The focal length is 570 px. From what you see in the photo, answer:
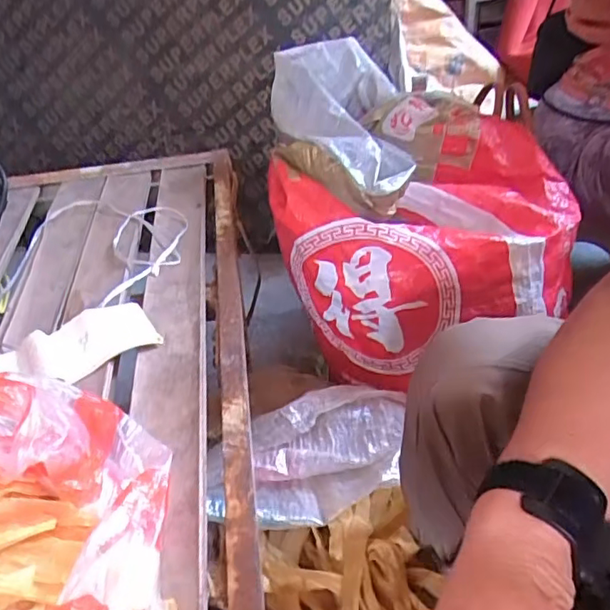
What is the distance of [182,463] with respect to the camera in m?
0.410

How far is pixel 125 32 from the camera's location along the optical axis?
3.879 feet

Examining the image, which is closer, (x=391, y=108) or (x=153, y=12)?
(x=391, y=108)

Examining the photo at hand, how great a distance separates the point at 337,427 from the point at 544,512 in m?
0.381

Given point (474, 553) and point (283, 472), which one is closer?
point (474, 553)

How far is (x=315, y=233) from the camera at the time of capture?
0.598 metres

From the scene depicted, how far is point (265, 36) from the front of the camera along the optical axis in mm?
1208

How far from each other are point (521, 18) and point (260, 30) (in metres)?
0.828

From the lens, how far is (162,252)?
61.7 cm

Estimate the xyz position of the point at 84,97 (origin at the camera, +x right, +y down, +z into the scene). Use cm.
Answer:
(-47.7, -44.9, 124.2)

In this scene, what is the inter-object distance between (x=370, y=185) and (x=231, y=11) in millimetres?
735

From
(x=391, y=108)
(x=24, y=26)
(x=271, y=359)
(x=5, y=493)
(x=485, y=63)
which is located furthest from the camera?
(x=485, y=63)

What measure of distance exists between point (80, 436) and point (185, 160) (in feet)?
1.688

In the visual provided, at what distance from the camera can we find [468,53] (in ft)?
5.003

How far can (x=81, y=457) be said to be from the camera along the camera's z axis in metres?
0.343

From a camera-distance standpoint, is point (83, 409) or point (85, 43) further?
point (85, 43)

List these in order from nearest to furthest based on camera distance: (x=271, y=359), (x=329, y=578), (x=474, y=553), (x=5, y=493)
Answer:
(x=474, y=553) → (x=5, y=493) → (x=329, y=578) → (x=271, y=359)

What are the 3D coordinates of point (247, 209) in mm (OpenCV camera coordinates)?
(-119, -199, 1191)

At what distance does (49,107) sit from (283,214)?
914 mm

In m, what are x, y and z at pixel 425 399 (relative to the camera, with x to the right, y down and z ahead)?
(0.088, 0.069, 0.415)

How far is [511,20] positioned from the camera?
5.170 feet

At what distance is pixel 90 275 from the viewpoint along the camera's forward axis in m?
0.578

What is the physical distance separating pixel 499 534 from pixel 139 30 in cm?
121.9
